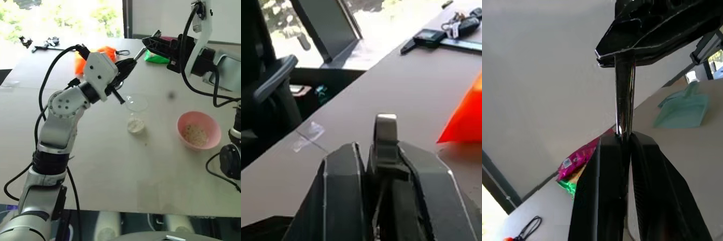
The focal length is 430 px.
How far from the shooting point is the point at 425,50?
0.746m

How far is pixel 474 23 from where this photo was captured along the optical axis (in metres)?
0.710

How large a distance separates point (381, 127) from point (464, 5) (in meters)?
0.753

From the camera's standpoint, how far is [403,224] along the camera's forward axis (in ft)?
0.227

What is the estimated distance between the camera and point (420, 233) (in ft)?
0.223

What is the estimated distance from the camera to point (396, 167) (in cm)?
8.2

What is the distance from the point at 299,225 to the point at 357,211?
0.010 meters

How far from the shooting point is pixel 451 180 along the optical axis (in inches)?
3.14

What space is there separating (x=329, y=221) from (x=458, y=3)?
0.802m

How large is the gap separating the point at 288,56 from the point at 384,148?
3.483 feet

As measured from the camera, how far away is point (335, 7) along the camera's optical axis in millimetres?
1684

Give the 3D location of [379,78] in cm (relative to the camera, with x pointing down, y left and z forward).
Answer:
(-7.3, -3.1, 75.1)

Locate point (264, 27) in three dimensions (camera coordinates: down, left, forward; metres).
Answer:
(-0.253, 0.266, 1.151)

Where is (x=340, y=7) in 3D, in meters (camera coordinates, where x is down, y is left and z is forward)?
(-0.449, 0.084, 1.696)

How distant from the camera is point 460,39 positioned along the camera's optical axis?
2.343ft

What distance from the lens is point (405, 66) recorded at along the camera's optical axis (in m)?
0.740
